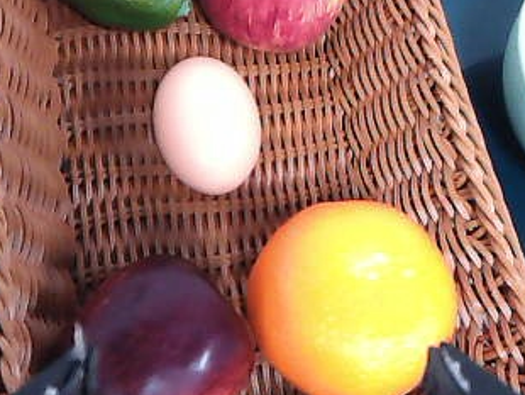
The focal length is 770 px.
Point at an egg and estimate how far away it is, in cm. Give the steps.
Pixel: (207, 129)
Endpoints: (206, 58), (206, 194)
Size in pixels = 194 - 58 = 136 px
Physical size ≈ 5.6 cm
Distance from the camera = focal length × physical size / size in pixels = 770 × 5.6 / 136 = 31.7 cm
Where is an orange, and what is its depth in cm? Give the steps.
Pixel: (351, 285)
Endpoints: (293, 384), (408, 217)
Size in pixels = √((408 - 293)² + (384 - 217)²) = 203 px
Physical size ≈ 7.4 cm
Distance from the camera = focal length × physical size / size in pixels = 770 × 7.4 / 203 = 28.1 cm
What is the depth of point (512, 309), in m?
0.291
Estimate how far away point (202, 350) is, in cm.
25.1
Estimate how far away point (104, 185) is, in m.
0.326
